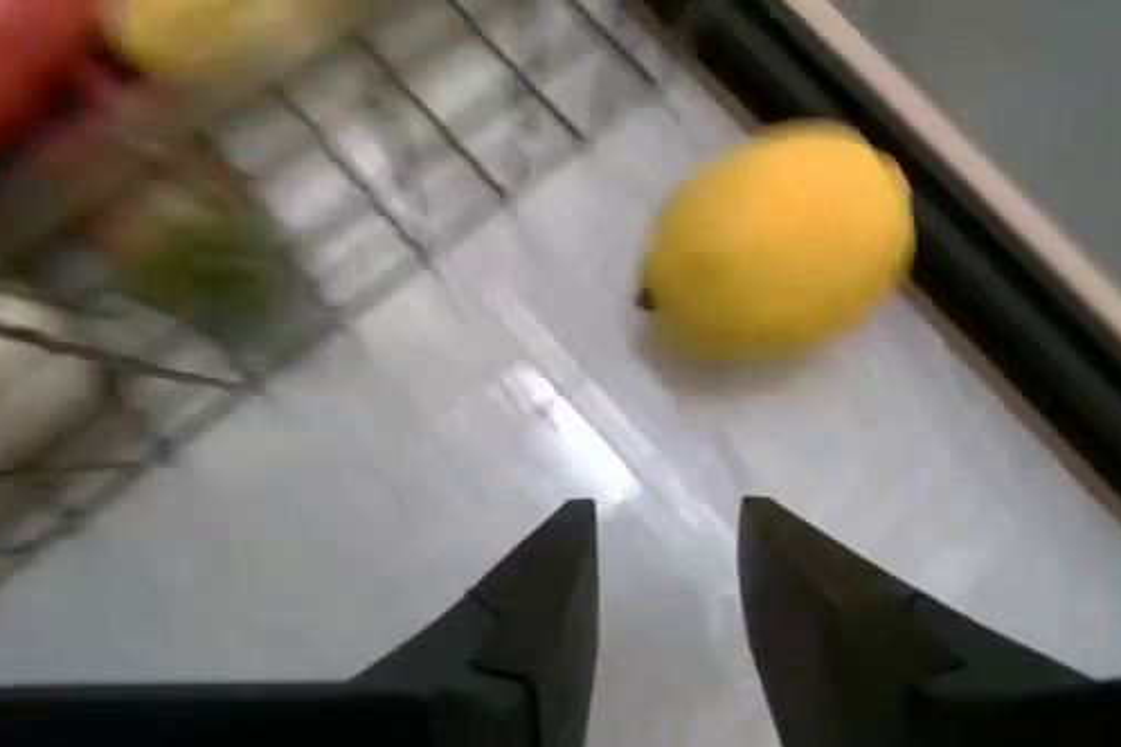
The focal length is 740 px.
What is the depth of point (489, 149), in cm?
22.4
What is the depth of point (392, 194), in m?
0.220
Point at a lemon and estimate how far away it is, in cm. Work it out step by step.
Pixel: (782, 239)
Opposite edges: (656, 320), (898, 173)
Size in pixels = sqrt((898 - 656)^2 + (320 - 173)^2) = 283 px
Actual size: about 7.2 cm
Depth = focal length * actual size / size in pixels = 740 * 7.2 / 283 = 18.8 cm
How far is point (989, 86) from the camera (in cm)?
24.1
